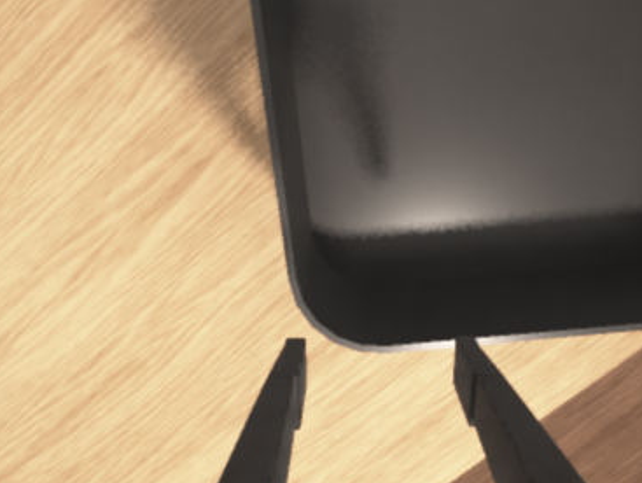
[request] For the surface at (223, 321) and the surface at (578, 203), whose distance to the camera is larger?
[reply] surface at (223, 321)
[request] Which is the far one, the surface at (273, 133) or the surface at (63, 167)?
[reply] surface at (63, 167)
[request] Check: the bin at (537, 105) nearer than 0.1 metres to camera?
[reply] no
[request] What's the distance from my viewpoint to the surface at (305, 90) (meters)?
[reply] 0.230
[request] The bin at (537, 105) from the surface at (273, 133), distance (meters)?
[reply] 0.136
